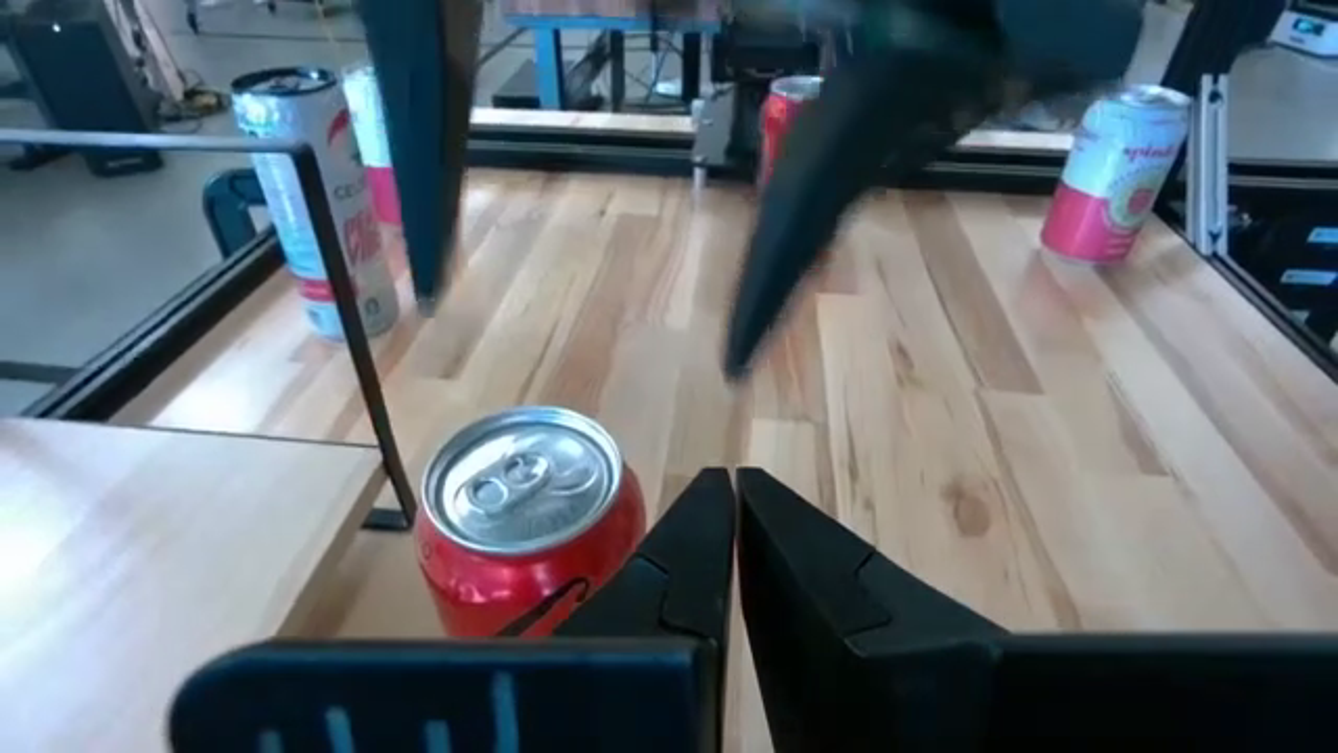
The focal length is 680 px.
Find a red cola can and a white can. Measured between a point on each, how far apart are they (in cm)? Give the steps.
Red cola can: pixel (532, 521), depth ≈ 17.4 cm
White can: pixel (285, 97), depth ≈ 35.2 cm
Gap across the image ≈ 25.0 cm
Depth gap = 35.2 − 17.4 = 17.8 cm
Total distance = √(gap across the image² + depth gap²) = √(25.0² + 17.8²) = 30.7 cm
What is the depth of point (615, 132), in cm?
71.4
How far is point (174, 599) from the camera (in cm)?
24.0
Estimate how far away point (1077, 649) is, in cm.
3.5
